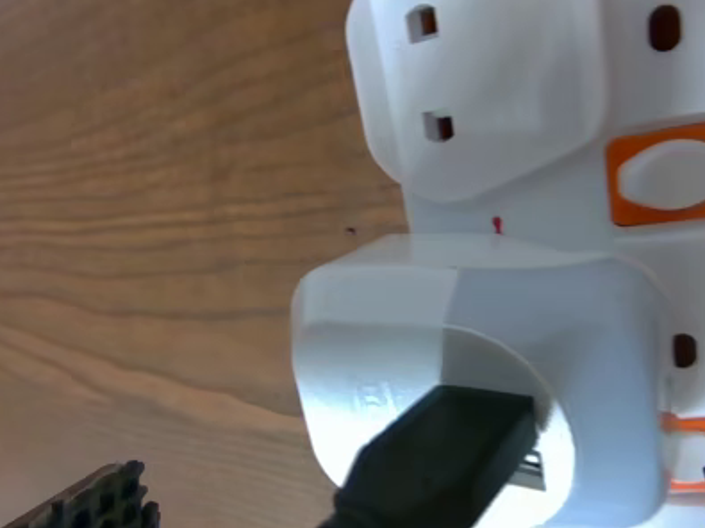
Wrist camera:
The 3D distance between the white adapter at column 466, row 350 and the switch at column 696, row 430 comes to 2 inches.
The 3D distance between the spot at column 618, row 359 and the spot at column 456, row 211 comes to 2 inches.
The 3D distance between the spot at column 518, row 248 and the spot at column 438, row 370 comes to 1 inch.
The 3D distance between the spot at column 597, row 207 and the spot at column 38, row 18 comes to 8 inches.
